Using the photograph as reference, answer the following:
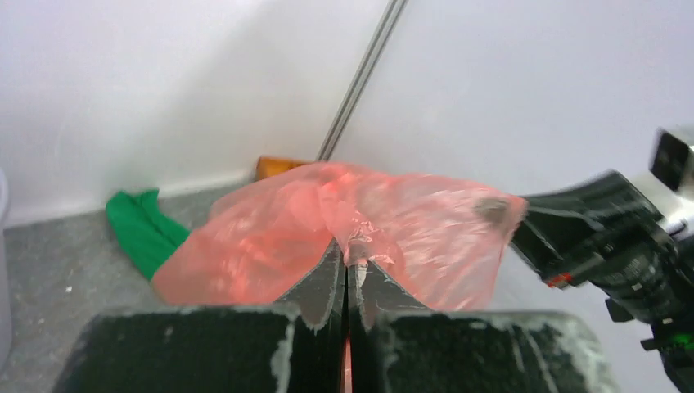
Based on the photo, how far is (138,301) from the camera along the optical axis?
1.857 feet

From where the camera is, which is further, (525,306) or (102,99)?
(525,306)

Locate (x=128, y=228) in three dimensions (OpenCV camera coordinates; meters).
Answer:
(-0.388, 0.054, 0.608)

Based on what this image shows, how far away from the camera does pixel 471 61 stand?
732mm

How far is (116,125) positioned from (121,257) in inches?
8.91

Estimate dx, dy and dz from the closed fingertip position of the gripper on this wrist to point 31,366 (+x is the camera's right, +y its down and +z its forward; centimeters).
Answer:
(-41.4, 20.0, 30.5)

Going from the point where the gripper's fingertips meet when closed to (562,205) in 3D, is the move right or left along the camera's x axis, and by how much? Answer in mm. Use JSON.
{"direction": "right", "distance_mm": 176}

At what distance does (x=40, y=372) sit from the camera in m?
0.45

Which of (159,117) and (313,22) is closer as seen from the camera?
(159,117)

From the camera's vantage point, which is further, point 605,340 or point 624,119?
point 605,340

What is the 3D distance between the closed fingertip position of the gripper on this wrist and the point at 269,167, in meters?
0.80

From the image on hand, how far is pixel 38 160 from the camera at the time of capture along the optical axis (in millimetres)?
554

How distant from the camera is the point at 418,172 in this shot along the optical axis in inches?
34.14

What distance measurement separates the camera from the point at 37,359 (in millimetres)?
462

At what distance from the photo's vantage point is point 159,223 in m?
0.67

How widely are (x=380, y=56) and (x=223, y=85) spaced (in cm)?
39.9

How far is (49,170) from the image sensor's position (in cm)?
57.7

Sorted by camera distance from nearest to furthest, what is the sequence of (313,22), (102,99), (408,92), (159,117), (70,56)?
(70,56) < (102,99) < (159,117) < (313,22) < (408,92)

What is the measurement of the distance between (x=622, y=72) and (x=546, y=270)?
1.526 feet

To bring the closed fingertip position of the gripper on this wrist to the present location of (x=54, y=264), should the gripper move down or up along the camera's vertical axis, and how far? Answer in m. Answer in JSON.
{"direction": "down", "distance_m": 0.086}

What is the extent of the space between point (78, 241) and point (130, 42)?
0.34 meters

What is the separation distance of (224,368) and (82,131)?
700 mm

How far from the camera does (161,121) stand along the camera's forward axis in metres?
0.65

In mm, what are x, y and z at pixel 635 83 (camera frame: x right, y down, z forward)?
(454, -183, 561)

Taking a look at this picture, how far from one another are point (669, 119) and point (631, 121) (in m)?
0.05

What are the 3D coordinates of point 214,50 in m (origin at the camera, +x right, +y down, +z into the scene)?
(-0.244, -0.261, 0.622)

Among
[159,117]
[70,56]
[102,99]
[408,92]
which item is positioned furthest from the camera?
[408,92]
